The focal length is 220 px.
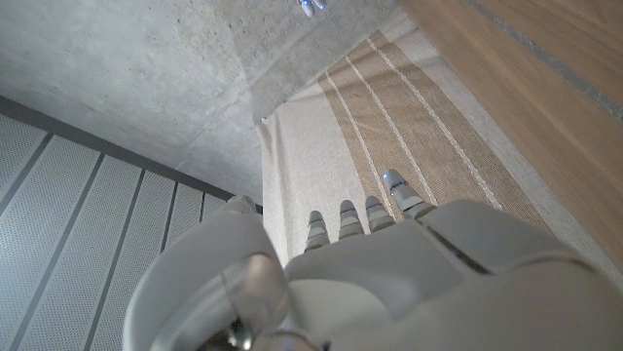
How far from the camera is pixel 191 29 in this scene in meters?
0.95

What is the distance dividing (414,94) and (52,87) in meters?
1.64

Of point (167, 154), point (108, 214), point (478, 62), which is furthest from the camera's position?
point (167, 154)

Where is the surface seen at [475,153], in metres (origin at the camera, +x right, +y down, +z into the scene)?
(0.426, -0.065, 0.547)

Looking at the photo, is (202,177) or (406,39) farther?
(202,177)

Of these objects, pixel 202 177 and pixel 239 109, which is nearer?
pixel 239 109

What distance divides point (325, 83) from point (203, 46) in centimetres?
58.5

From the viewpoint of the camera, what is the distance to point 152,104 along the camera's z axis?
46.26 inches

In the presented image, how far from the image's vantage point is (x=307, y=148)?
0.93m

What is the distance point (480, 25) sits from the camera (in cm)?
41.6

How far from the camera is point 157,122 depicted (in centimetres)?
125.3

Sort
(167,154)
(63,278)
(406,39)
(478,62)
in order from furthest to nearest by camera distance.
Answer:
(167,154) > (63,278) > (406,39) > (478,62)

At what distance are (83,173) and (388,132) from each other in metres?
1.51

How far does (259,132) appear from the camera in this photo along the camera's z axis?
123.2 centimetres

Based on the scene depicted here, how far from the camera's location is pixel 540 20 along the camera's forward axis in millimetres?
279

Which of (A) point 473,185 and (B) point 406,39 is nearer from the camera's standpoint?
(A) point 473,185

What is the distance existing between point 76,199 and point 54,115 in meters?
0.45

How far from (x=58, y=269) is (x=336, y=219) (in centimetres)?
122.6

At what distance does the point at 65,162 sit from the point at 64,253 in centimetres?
43.4

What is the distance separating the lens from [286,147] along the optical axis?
102.1cm

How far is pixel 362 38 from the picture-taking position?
100.0cm

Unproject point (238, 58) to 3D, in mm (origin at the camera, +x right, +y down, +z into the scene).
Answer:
(-333, -545, 1050)

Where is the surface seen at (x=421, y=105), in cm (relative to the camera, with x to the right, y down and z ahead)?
(36.5, -22.0, 68.5)
